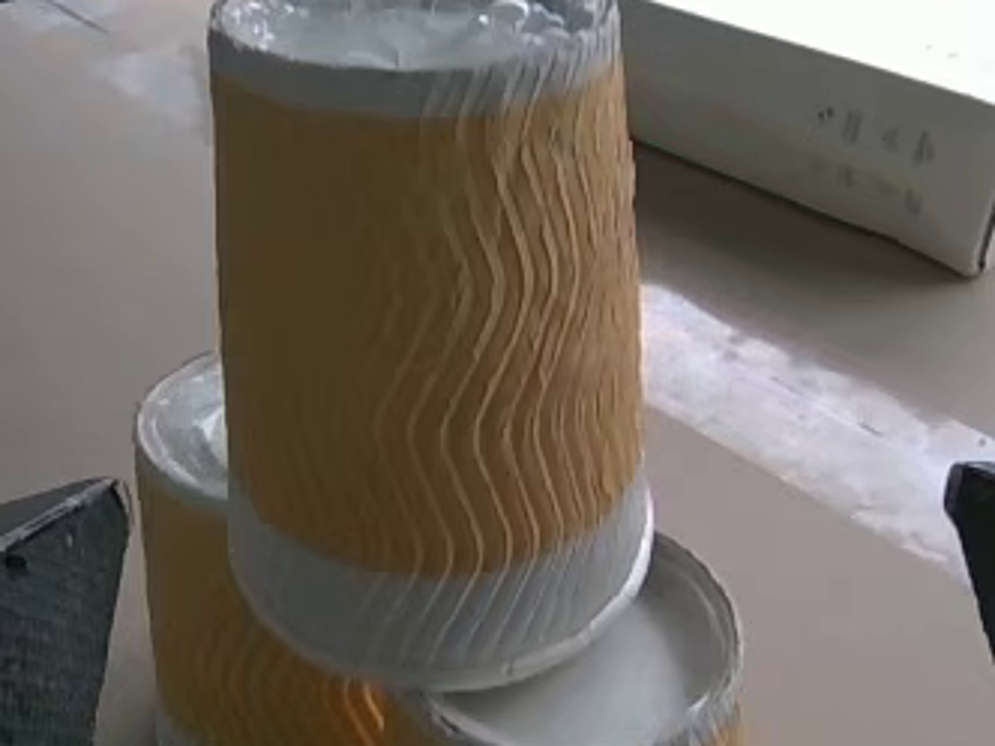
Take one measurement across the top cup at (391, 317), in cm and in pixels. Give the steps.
Physical span ≈ 5.4 cm
Endpoints: (223, 325), (636, 306)
Span in the image = √((636 - 223)² + (325 - 306)²) = 413 px
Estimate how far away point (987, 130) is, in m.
0.376
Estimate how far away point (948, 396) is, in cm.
34.5
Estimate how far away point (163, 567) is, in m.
0.219
